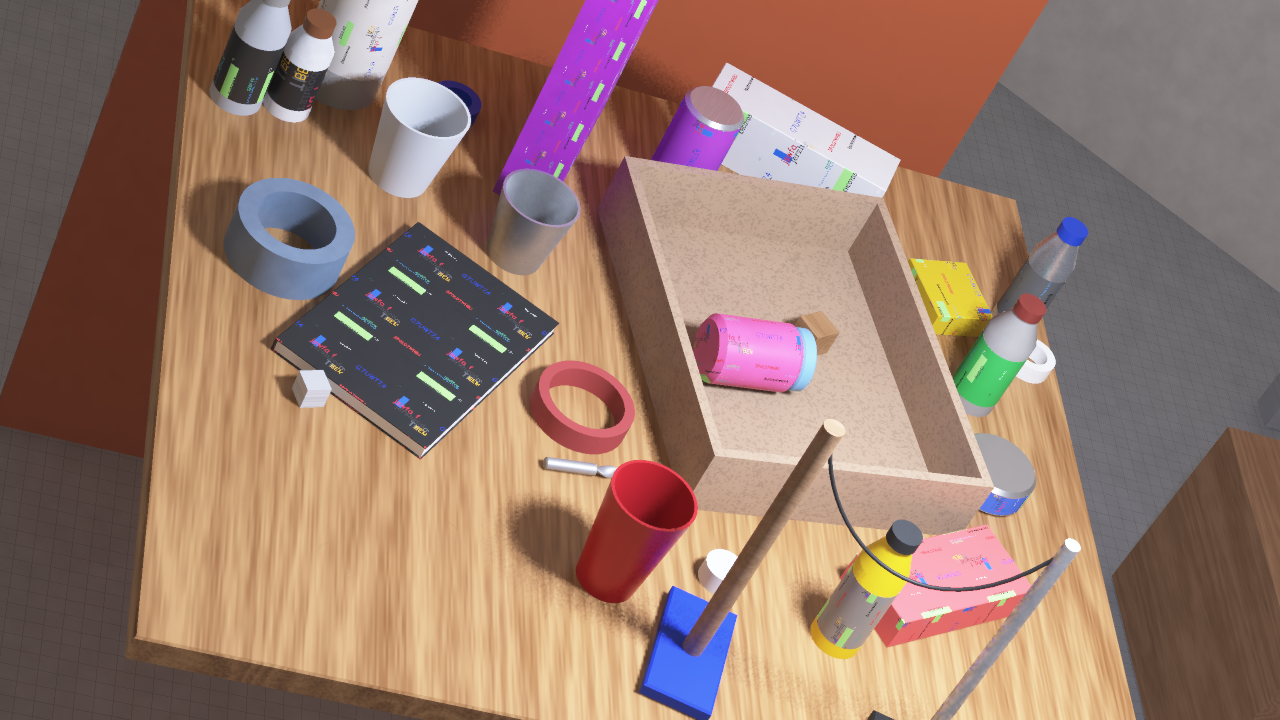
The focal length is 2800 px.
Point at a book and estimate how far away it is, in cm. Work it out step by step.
Location: (416, 338)
Edge pixels: (343, 283), (491, 392)
Size in pixels = √((491 - 343)² + (392 - 283)²) = 184 px
Real size ≈ 17.3 cm
Depth = focal length × real size / size in pixels = 2800 × 17.3 / 184 = 263.3 cm
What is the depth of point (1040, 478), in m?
2.832
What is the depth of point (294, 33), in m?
2.711
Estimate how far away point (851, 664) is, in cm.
253.7
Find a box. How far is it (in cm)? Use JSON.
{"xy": [952, 568], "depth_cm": 262.4}
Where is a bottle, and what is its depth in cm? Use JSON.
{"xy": [1046, 266], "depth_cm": 291.4}
